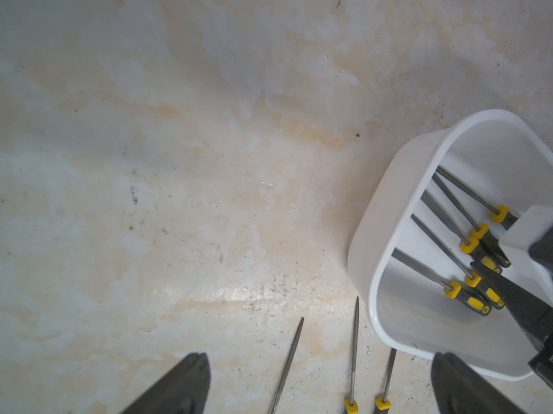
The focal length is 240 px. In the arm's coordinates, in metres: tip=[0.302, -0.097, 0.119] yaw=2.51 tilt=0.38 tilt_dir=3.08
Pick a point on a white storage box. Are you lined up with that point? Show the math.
White storage box: at (490, 149)
Where the gripper would land: (269, 252)
Offset right in the image ≈ 0.168 m
Offset up in the image ≈ 0.075 m
Image right, in the arm's axes = (cos(yaw), sin(yaw)) = (cos(2.51), sin(2.51)) = (-0.807, 0.590)
Image up, in the arm's axes = (-sin(yaw), cos(yaw)) = (-0.590, -0.807)
Move = offset right × image right + offset up × image up = 0.168 × (-0.807, 0.590) + 0.075 × (-0.590, -0.807) = (-0.180, 0.039) m
Target = tip + move = (0.302, -0.097) + (-0.180, 0.039) = (0.122, -0.058) m
Length of the move = √((-0.180)² + 0.039²) = 0.184 m
Lined up (within 0.02 m)? 0.184 ≥ 0.02, so no
